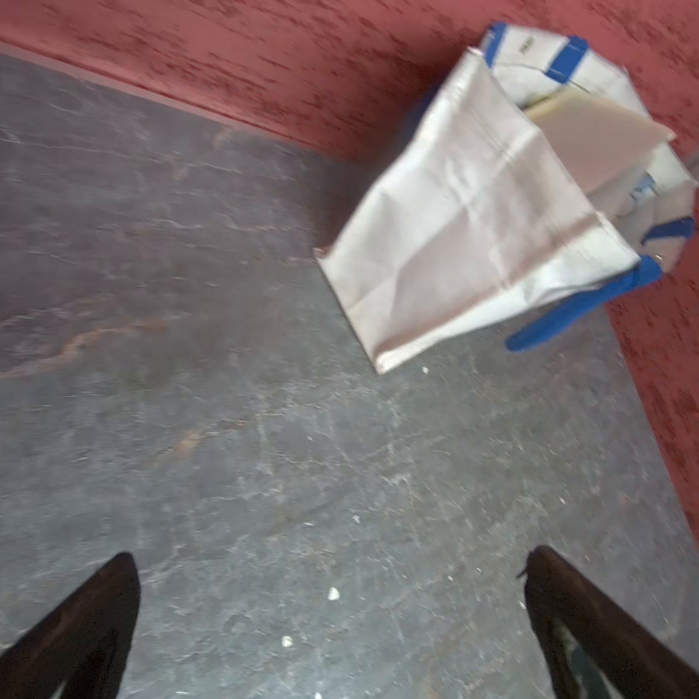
<question>Please say if the bag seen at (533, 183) is on the left or right of the tool.
1. right
2. left</question>
<answer>1.</answer>
<question>Going 40 cm along the direction the fingers point: short of the bag still?
1. Yes
2. No</question>
<answer>2.</answer>
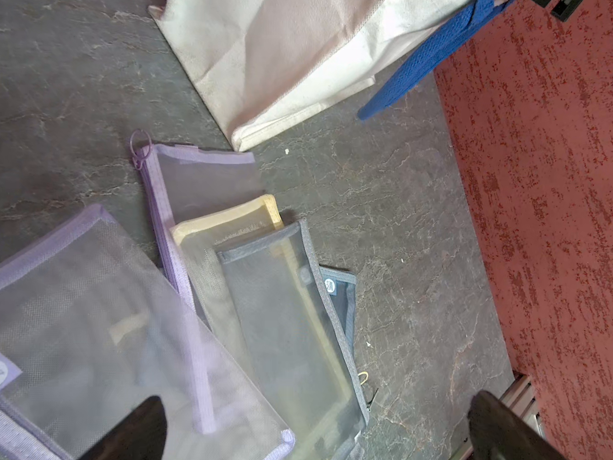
<question>Please say if the bag seen at (284, 35) is on the left or right of the tool.
1. right
2. left</question>
<answer>2.</answer>
<question>Going 30 cm along the direction the fingers point: short of the bag seen at (284, 35) still?
1. No
2. Yes</question>
<answer>1.</answer>
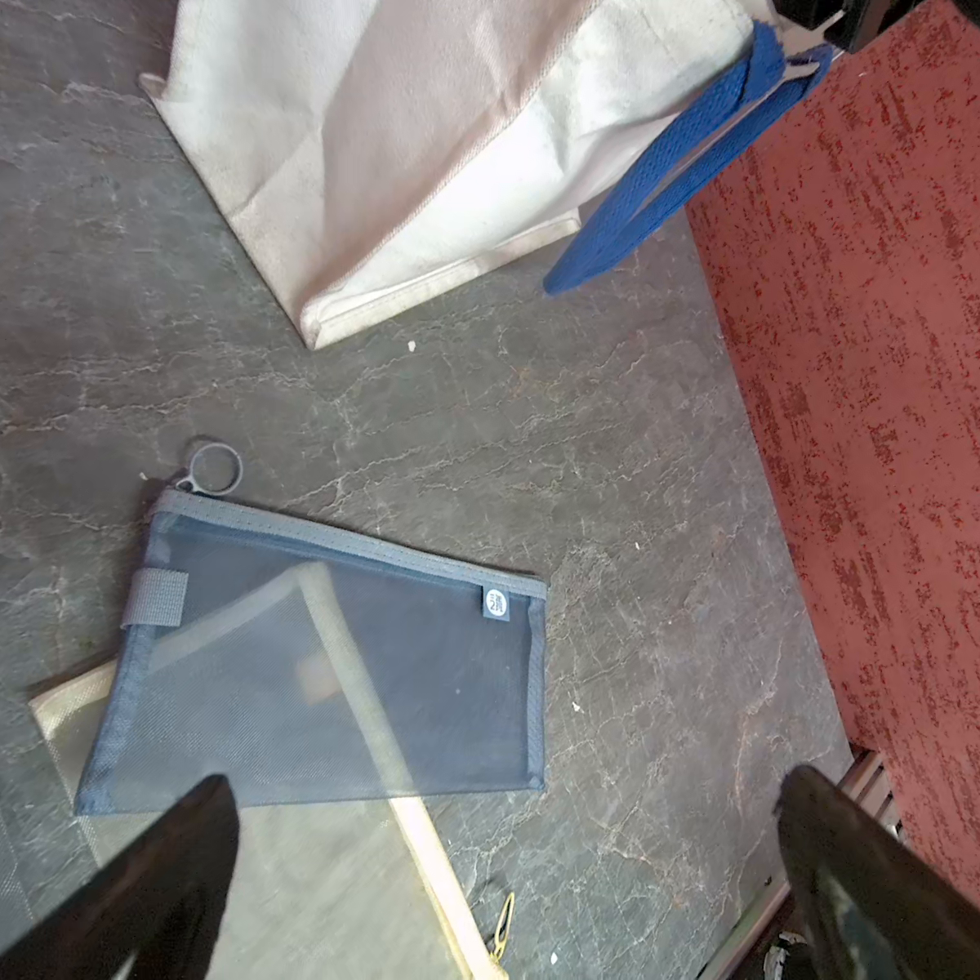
<question>Please say if the bag seen at (398, 137) is on the left or right of the tool.
1. right
2. left</question>
<answer>2.</answer>
<question>Going 35 cm along the direction the fingers point: short of the bag seen at (398, 137) still?
1. Yes
2. No</question>
<answer>2.</answer>
